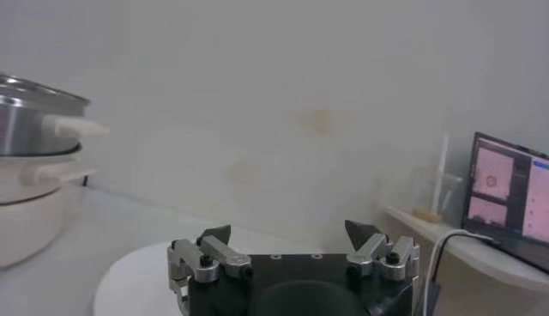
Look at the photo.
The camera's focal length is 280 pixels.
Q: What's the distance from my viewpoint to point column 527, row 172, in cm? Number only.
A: 75.1
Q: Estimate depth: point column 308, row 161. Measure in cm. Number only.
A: 74.2
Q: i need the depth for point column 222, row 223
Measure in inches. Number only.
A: 28.3
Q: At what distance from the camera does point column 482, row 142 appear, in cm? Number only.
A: 73.5
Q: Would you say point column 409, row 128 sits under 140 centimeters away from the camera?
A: yes
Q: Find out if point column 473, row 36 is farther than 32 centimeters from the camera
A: yes
